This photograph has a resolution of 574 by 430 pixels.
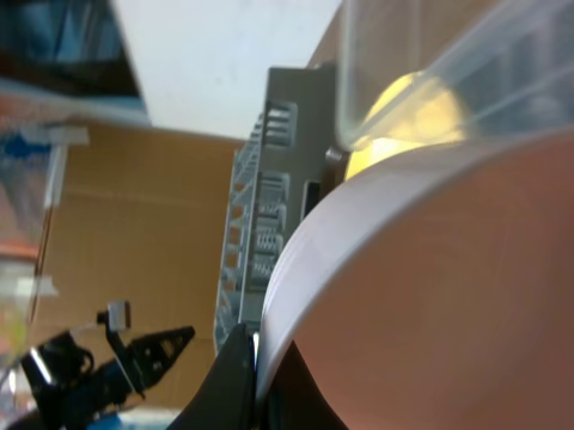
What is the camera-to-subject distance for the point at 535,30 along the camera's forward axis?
7.89 inches

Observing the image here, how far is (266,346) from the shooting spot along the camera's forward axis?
0.074m

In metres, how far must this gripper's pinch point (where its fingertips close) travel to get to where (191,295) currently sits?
1.097

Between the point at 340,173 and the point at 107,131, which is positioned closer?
the point at 340,173

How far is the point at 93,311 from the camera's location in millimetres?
1079

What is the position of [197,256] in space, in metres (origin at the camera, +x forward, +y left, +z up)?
(1.156, 0.271, -0.125)

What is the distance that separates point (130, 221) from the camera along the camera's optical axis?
1128 millimetres

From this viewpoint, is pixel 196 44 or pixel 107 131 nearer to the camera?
pixel 196 44

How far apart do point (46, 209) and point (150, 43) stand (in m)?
0.655

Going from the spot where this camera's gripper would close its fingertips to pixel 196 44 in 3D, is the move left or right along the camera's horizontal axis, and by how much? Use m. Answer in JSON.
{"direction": "left", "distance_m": 0.164}

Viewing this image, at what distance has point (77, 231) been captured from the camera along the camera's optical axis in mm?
1095

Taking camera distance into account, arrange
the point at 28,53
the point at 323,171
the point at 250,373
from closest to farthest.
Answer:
the point at 250,373, the point at 323,171, the point at 28,53

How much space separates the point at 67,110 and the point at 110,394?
92.6 centimetres

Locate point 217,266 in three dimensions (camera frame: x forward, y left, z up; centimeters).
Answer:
(116.6, 21.4, -15.8)

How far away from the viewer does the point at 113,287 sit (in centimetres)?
109.5

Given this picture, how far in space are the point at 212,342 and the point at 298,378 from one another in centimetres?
114.7

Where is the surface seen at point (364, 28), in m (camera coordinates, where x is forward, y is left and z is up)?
(0.184, -0.036, 0.088)

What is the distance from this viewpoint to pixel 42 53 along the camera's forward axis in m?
1.065

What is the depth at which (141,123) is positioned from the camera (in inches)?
45.43

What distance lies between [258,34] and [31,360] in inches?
24.50

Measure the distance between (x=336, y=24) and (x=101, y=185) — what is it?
2.826 ft

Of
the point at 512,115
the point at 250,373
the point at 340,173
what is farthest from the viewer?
the point at 340,173

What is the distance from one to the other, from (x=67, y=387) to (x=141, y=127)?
84.1cm

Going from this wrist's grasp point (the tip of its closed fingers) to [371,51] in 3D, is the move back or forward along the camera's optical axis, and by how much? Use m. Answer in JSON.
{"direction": "forward", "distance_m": 0.089}

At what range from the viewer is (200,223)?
117.0 cm

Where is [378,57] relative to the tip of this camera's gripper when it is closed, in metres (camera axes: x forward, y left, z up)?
(0.090, -0.050, 0.108)
